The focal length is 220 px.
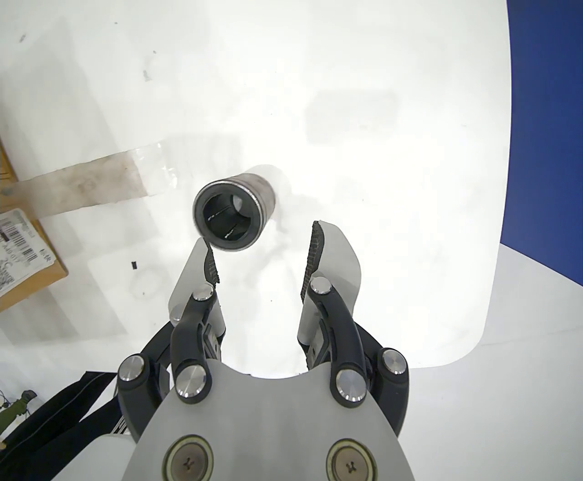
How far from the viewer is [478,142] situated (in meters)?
0.17

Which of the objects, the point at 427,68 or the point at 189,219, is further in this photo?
the point at 189,219

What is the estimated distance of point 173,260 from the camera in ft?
0.87

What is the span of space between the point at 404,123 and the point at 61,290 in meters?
0.47

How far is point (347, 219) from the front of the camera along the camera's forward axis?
215 mm

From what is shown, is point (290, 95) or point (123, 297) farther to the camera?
point (123, 297)

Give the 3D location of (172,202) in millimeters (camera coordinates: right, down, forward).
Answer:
(-111, -38, 240)

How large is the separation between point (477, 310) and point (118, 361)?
1.630 feet

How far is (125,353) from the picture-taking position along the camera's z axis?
1.093 ft

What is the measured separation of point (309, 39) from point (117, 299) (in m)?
0.37

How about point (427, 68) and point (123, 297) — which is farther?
point (123, 297)

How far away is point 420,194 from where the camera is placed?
0.641ft

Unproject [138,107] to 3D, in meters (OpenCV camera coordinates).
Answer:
(-0.132, -0.128, 0.211)

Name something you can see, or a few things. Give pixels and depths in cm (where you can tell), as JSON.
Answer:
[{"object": "ungripped metal sleeve", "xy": [235, 213]}, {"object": "white table", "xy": [387, 135], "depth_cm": 18.4}]

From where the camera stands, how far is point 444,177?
0.612 feet

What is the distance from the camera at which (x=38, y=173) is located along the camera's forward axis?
0.827 ft

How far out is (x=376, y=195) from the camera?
0.665ft

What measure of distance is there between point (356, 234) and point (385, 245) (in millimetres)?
31
